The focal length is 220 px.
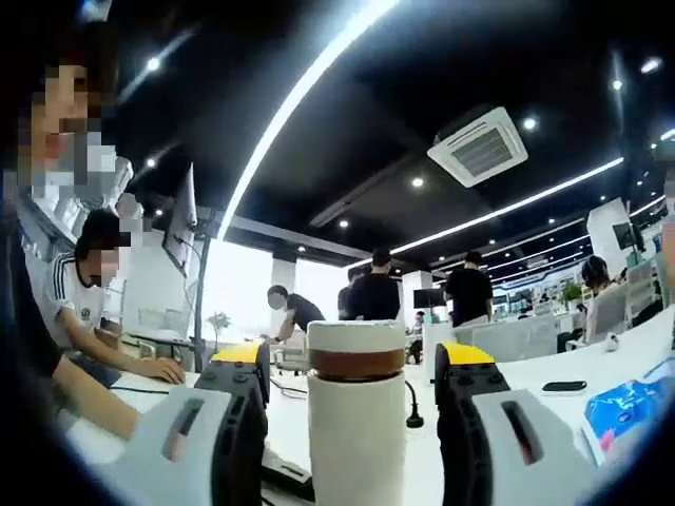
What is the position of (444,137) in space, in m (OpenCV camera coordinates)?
(1.044, -1.185, 2.059)

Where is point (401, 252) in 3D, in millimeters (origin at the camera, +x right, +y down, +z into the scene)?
(1266, 150, 5259)

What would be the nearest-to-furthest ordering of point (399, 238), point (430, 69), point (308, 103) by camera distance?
point (430, 69)
point (308, 103)
point (399, 238)

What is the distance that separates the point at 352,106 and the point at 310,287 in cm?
408.1

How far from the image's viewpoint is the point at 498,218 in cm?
377.4

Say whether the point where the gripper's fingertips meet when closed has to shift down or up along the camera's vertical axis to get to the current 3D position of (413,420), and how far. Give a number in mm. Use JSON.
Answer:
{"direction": "down", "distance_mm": 275}

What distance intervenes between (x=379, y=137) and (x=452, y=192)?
1.581 metres

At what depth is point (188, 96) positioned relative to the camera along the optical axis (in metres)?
1.473

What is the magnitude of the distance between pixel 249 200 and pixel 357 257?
2991mm

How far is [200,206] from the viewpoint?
10.672 ft

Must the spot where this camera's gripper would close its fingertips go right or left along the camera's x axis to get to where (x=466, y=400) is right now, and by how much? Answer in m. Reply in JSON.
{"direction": "right", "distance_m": 0.029}

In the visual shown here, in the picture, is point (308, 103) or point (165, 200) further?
point (165, 200)

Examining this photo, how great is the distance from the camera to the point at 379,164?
271.1 cm

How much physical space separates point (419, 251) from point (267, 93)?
15.080 feet

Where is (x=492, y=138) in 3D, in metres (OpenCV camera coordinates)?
(1.468, -1.103, 1.737)

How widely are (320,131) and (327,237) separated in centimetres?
265.1

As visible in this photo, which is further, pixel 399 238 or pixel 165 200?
pixel 399 238

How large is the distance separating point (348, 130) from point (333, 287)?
402.5 cm

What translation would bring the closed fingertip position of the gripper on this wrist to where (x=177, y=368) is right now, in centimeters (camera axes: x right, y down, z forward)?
(-50.3, 29.7, 29.6)

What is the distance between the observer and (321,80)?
1634mm

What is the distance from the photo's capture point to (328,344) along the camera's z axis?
0.356 ft

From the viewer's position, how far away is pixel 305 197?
11.033 feet

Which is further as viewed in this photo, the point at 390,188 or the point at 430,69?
the point at 390,188

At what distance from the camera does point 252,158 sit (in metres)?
2.006

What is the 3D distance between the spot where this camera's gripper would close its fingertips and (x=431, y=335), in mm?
624

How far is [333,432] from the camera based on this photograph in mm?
88

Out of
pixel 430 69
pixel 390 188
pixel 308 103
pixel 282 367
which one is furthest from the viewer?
pixel 390 188
